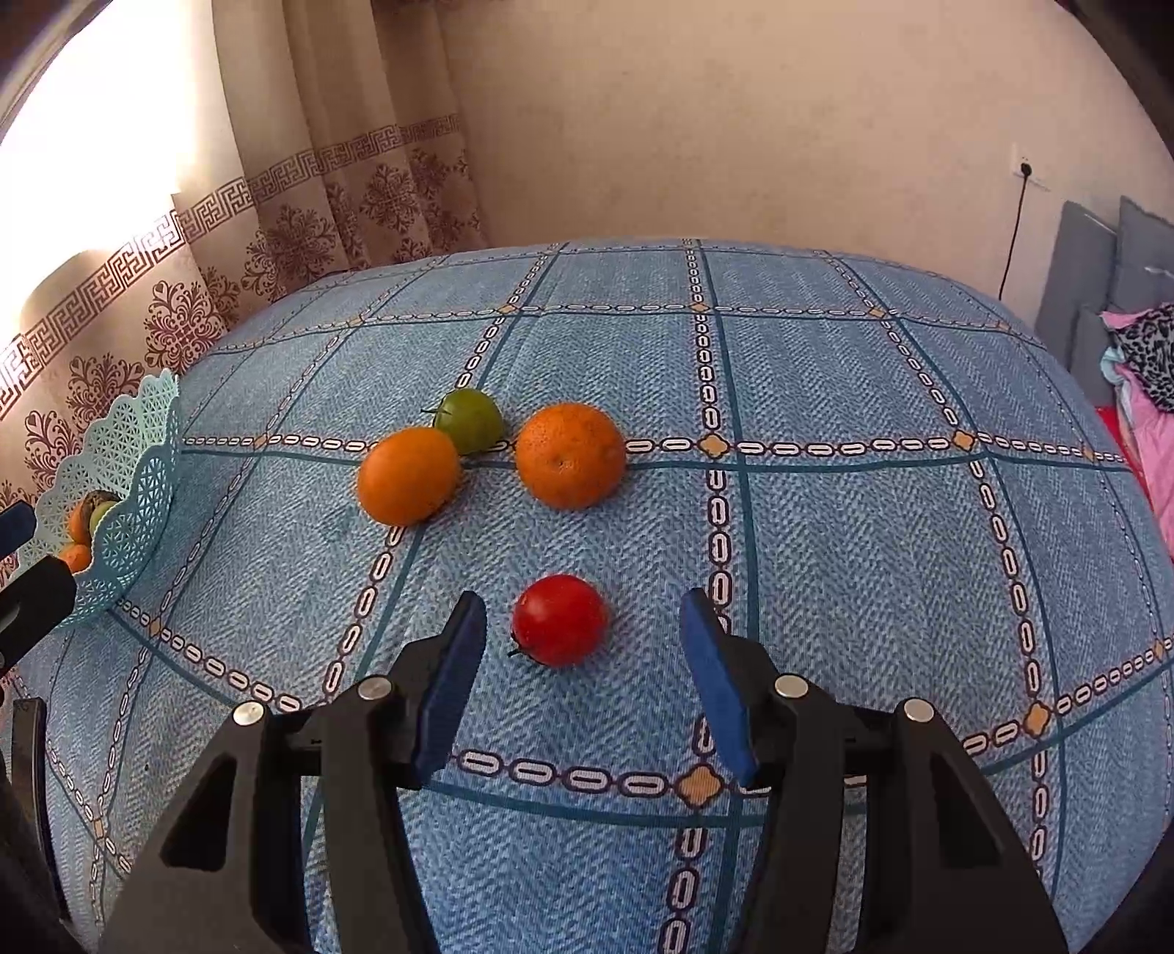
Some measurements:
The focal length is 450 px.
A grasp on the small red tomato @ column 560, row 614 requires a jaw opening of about 2.7 cm.
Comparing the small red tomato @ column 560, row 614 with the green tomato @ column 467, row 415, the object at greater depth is the green tomato.
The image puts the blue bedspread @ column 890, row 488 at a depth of 15.4 cm.
